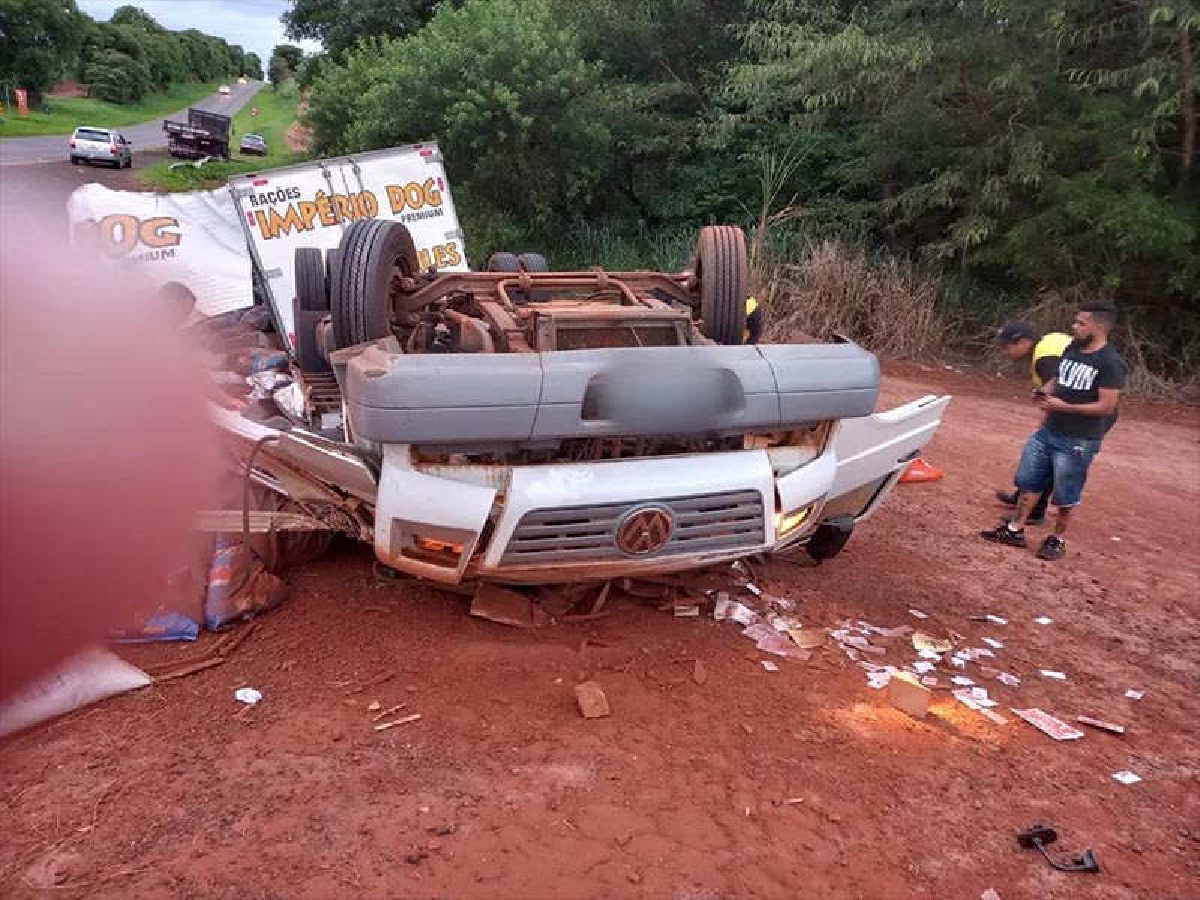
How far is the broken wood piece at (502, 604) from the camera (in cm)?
384.8
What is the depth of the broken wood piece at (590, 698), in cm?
327.0
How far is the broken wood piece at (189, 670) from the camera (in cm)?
342.2
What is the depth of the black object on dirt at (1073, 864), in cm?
273.2
